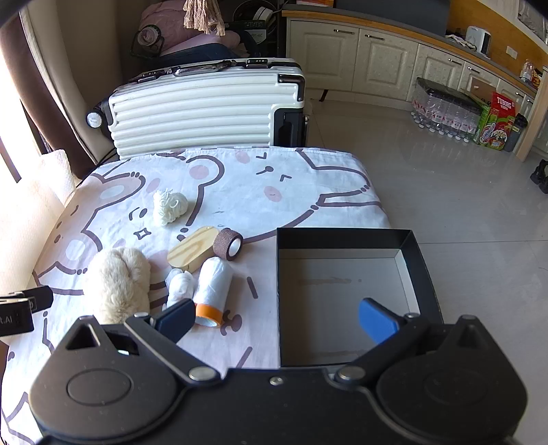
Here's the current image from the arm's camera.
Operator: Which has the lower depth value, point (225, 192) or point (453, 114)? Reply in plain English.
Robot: Point (225, 192) is nearer the lens.
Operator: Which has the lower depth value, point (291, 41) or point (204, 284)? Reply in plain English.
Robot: Point (204, 284) is nearer the lens.
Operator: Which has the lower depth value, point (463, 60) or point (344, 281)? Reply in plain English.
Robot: Point (344, 281) is nearer the lens.
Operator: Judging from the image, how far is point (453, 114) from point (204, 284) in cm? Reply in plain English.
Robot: Roughly 142 centimeters in a straight line.
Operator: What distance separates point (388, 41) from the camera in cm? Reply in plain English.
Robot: Roughly 95 centimeters.
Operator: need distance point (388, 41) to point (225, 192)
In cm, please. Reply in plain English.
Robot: Close to 126 centimeters.
